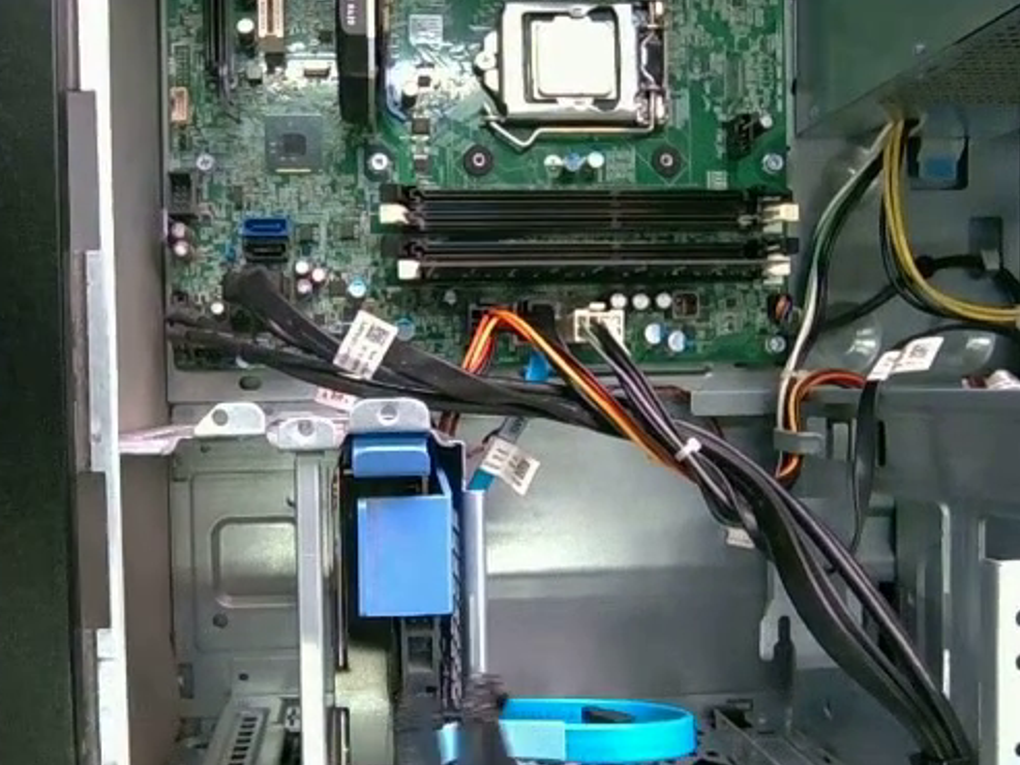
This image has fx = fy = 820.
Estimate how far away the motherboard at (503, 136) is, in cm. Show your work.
Real span ~ 24.3 cm
Opposite edges: (168, 136), (787, 136)
Span in the image = 787 - 168 = 619 px
Depth = focal length * real span / span in the image = 820 * 24.3 / 619 = 32.2 cm
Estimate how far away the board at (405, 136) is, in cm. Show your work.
Real span ~ 24.2 cm
Opposite edges: (170, 136), (785, 136)
Span in the image = 785 - 170 = 615 px
Depth = focal length * real span / span in the image = 820 * 24.2 / 615 = 32.3 cm
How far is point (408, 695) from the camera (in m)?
0.184
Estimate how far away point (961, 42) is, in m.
0.245
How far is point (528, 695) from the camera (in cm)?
34.1
